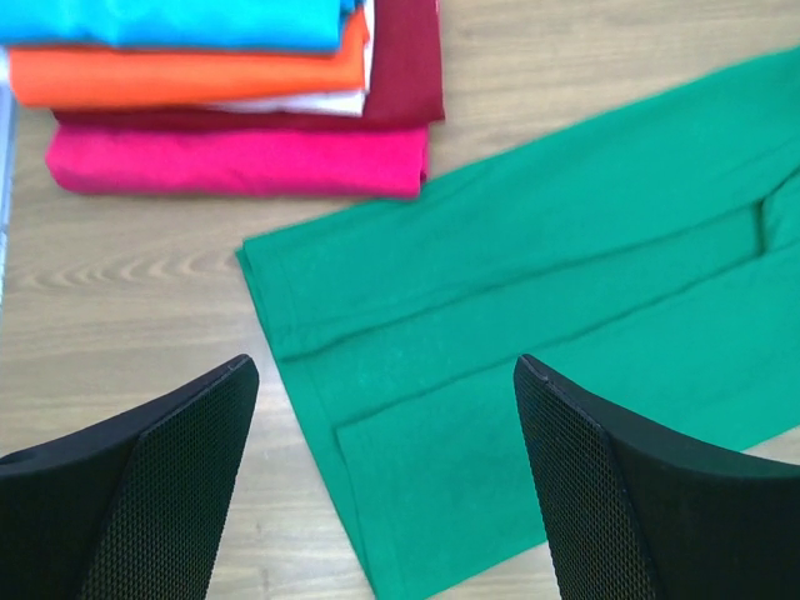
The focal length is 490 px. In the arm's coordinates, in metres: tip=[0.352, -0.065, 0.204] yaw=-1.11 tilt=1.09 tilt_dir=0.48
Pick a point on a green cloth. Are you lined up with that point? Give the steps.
Green cloth: pixel (620, 249)
Where the gripper would land, going straight down: (403, 391)
Gap right in the image: about 0.153 m
Gap up in the image: about 0.096 m
Image right, in the arm's axes = (cos(yaw), sin(yaw)) = (cos(-1.11), sin(-1.11)) = (0.445, -0.896)
Image up, in the arm's axes = (-sin(yaw), cos(yaw)) = (0.896, 0.445)
Move = gap right * image right + gap up * image up = 0.153 * (0.445, -0.896) + 0.096 * (0.896, 0.445) = (0.154, -0.094) m
New position = tip + move = (0.352, -0.065) + (0.154, -0.094) = (0.506, -0.159) m
Distance to move = sqrt(0.154^2 + (-0.094)^2) = 0.180 m
Lined up (within 0.02 m)? 0.180 >= 0.02, so no
